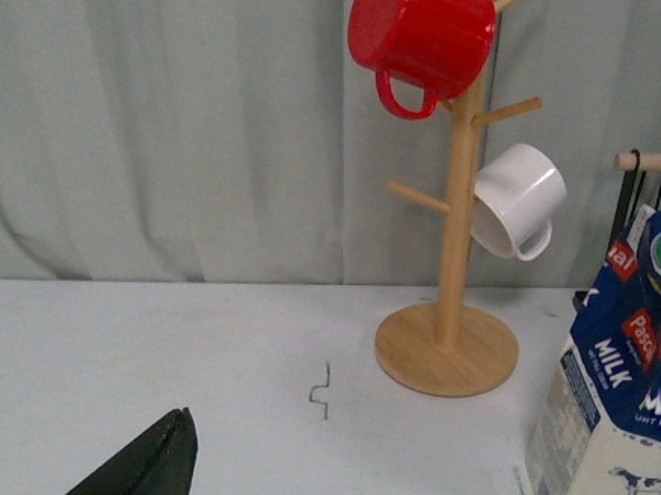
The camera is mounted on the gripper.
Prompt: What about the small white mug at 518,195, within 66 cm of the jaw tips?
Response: yes

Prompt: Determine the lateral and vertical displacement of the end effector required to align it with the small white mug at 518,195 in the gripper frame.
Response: right 9.9 cm and down 9.7 cm

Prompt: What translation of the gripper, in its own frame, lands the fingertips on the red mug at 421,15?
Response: right 1.8 cm, up 3.3 cm and forward 29.3 cm

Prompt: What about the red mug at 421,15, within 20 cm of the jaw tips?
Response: no

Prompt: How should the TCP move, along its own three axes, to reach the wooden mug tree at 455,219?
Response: right 5.2 cm, down 11.3 cm and forward 34.2 cm

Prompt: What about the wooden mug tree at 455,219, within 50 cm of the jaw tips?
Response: yes

